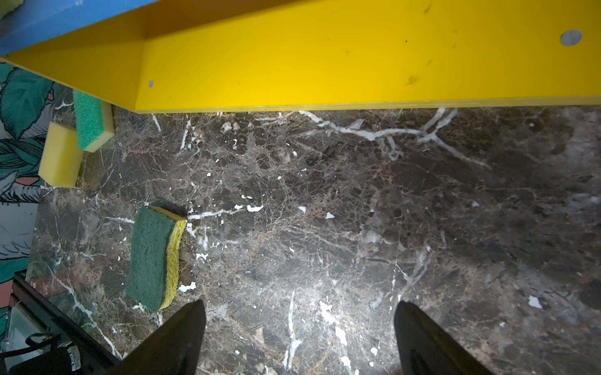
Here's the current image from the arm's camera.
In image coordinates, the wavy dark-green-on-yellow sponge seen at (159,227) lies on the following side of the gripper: left.
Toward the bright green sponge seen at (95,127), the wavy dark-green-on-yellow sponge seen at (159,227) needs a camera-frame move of 161 mm to the left, 142 mm up and 83 mm forward.
